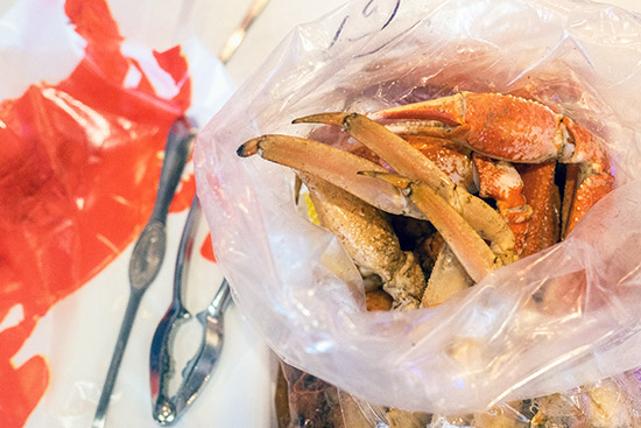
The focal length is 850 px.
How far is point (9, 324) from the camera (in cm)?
52.8
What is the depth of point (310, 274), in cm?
42.8
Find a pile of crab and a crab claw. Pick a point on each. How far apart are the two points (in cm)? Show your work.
Pile of crab: pixel (444, 187), depth ≈ 40.1 cm
Crab claw: pixel (512, 137), depth ≈ 42.1 cm
Offset in the image plane ≈ 4.5 cm
Depth offset = 42.1 - 40.1 = 2.0 cm
Total distance = sqrt(offset in the image plane^2 + depth offset^2) = sqrt(4.5^2 + 2.0^2) = 4.9 cm
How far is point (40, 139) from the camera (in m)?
0.56
